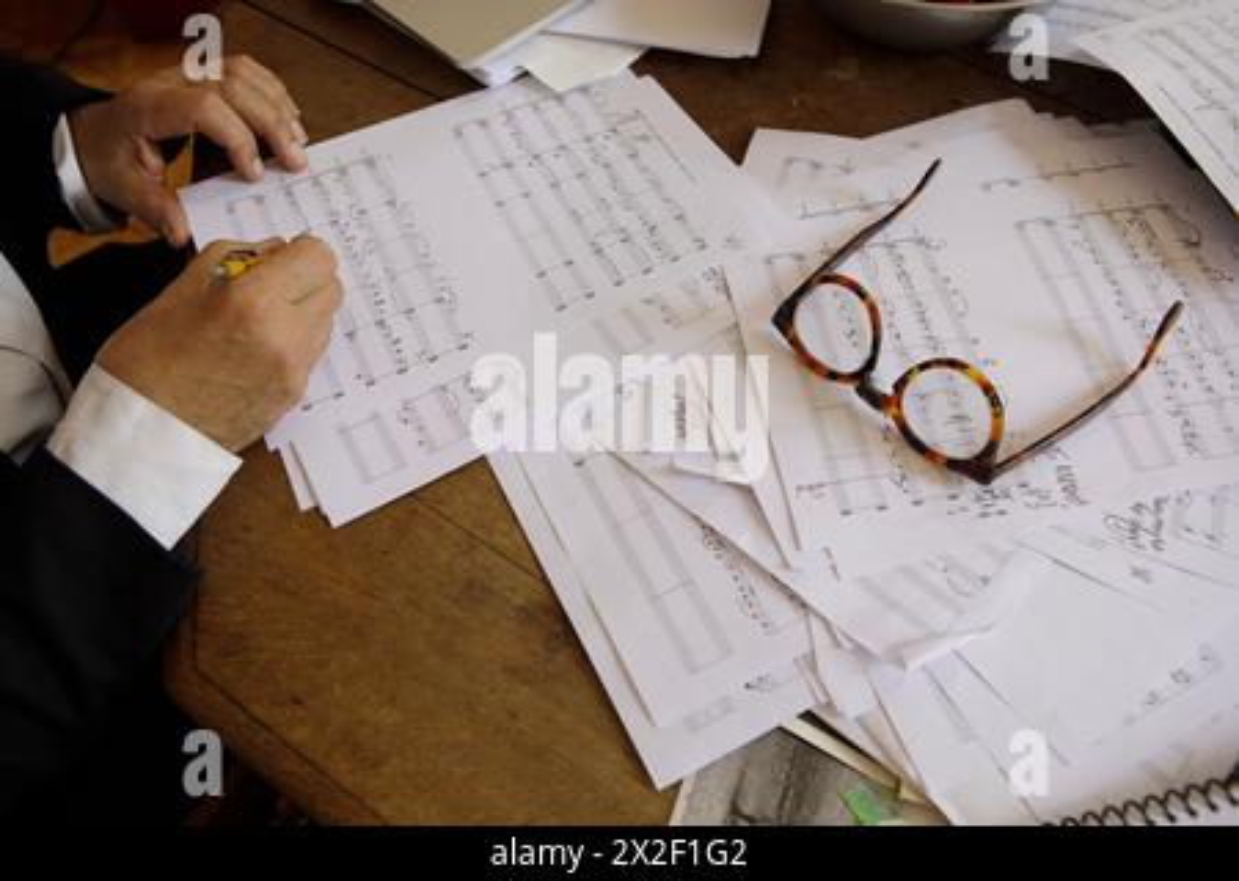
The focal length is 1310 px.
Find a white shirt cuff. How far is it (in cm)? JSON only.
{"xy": [141, 455], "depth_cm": 64.4}
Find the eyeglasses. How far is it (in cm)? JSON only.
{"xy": [926, 386], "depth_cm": 69.4}
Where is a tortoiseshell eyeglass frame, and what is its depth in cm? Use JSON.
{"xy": [954, 364], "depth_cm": 68.7}
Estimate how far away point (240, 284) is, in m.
0.69
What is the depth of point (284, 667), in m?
0.62
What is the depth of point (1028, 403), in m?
0.69
